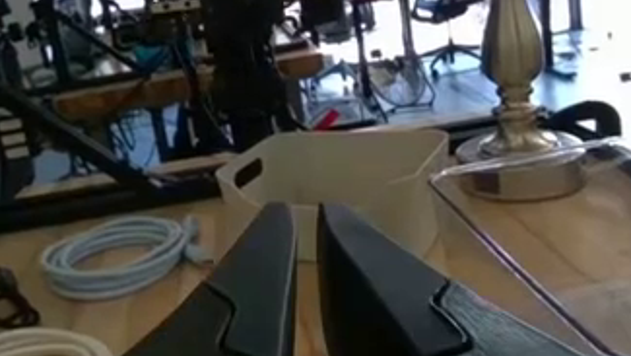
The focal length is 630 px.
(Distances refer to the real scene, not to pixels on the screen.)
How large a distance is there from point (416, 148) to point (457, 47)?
4.112 metres

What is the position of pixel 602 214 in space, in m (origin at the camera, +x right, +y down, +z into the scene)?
(0.251, 0.031, 0.584)

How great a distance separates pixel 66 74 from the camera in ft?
6.395

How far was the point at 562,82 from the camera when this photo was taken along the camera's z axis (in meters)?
4.174

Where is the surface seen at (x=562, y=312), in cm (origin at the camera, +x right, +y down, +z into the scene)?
(16.6, 9.0, 45.4)

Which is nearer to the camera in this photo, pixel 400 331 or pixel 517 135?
pixel 400 331

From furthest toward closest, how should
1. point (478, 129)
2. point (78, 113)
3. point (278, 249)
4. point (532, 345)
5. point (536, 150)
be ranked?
point (78, 113)
point (478, 129)
point (536, 150)
point (278, 249)
point (532, 345)

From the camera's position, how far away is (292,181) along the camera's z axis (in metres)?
0.691

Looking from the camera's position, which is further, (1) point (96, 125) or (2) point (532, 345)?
(1) point (96, 125)

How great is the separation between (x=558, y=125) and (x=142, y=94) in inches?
51.34

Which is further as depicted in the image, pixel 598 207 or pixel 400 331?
pixel 598 207

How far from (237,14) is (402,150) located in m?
0.205

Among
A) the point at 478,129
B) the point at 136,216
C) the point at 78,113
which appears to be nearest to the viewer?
the point at 136,216

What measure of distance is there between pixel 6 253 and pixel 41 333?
0.851 feet

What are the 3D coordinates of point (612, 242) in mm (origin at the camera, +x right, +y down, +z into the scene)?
(237, 50, 536)

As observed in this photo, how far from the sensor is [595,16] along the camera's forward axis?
4542mm

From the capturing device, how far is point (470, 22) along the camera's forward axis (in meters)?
4.553

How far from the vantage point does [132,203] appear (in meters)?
0.762

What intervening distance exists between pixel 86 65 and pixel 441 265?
1.806m

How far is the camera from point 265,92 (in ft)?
2.397

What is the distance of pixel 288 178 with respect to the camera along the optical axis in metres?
0.691

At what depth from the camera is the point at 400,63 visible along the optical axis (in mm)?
4399

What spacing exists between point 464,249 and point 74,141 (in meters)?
0.460
